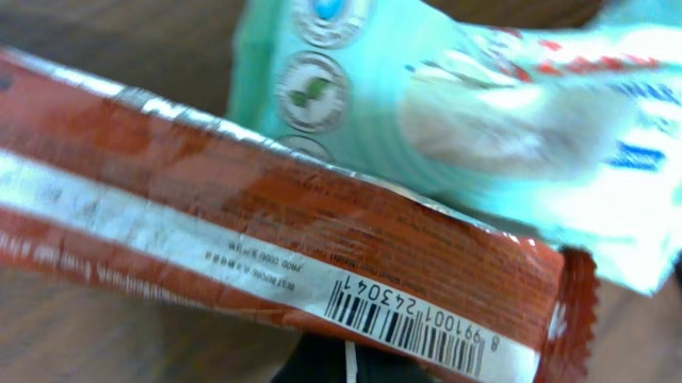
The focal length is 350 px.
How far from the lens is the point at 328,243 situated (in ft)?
0.233

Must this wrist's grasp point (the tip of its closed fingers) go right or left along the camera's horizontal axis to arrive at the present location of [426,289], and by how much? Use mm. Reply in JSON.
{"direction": "right", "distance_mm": 19}

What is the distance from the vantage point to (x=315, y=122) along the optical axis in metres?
0.088

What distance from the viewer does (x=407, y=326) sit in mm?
69

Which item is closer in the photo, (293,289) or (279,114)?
(293,289)

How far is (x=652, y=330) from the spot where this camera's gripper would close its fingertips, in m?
0.105

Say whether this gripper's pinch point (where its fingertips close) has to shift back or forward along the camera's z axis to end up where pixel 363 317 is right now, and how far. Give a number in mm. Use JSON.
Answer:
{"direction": "back", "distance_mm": 24}

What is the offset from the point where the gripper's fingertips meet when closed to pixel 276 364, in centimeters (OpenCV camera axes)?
(-1.7, 1.3, 0.0)

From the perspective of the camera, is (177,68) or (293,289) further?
(177,68)

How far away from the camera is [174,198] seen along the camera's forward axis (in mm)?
67

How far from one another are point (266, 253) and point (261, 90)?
0.143ft

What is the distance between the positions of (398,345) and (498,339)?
0.023 meters

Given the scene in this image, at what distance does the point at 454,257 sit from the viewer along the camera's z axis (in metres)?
0.075

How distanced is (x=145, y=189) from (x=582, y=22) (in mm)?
135

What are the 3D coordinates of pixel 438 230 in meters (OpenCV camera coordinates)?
(0.022, 0.009, 0.076)

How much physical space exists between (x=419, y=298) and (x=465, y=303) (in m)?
0.010

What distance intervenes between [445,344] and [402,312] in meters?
0.011

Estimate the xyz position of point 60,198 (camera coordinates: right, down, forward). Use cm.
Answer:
(-5.1, 0.2, 6.3)

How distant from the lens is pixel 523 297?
7.7cm

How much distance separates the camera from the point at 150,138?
68mm

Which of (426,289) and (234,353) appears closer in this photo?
(426,289)

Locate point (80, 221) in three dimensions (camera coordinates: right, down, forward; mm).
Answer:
(-48, 6, 63)

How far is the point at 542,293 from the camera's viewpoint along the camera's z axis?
0.078 meters

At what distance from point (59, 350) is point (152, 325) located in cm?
2.3

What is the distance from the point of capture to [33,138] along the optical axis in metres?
0.064
